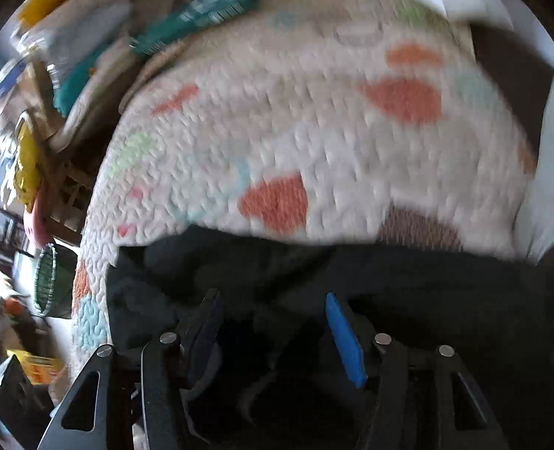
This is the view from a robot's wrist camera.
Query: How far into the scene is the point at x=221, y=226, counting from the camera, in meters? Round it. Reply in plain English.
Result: Relative to the camera, the point at x=221, y=226 sits at a depth of 0.20 meters.
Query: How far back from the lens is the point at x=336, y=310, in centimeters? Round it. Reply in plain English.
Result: Relative to the camera, the point at x=336, y=310 sits at a depth of 10 centimeters.
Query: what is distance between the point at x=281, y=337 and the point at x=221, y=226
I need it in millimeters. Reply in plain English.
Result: The vector from the point at x=281, y=337 to the point at x=221, y=226 has a length of 108 millimeters.
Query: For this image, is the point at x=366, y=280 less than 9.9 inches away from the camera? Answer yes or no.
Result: yes
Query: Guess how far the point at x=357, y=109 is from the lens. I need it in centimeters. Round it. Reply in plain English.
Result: The range from the camera to the point at x=357, y=109 is 19 centimeters.
